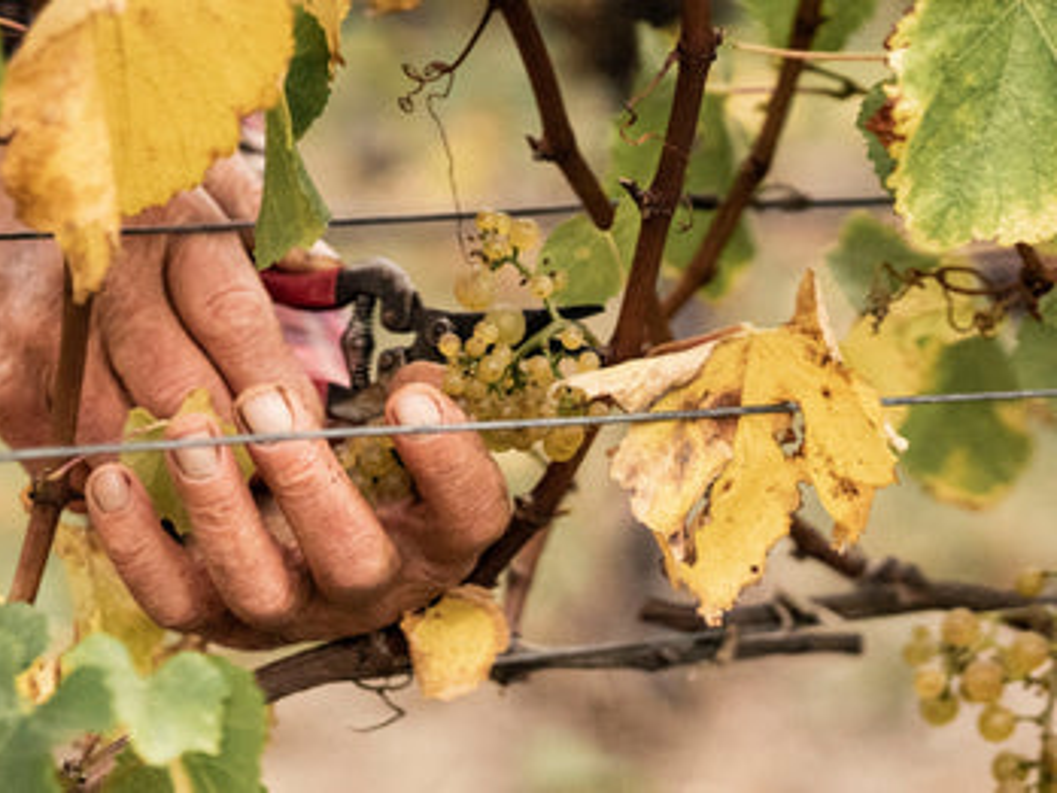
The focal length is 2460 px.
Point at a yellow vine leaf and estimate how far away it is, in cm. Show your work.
Pixel: (757, 454)
Edges: (666, 566), (842, 363)
Apparent span = sqrt((842 - 666)^2 + (566 - 363)^2) = 269 px
Physical span: about 5.8 cm
Distance = focal length * physical span / apparent span = 2460 * 5.8 / 269 = 53.0 cm
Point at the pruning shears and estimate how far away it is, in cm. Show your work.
Pixel: (393, 317)
Edges: (268, 293), (599, 311)
Apparent span = sqrt((599 - 268)^2 + (311 - 293)^2) = 331 px
Physical span: about 8.1 cm
Distance = focal length * physical span / apparent span = 2460 * 8.1 / 331 = 60.2 cm
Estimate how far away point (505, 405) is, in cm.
55.3
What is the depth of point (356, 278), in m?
0.605
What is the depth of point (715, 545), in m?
0.529
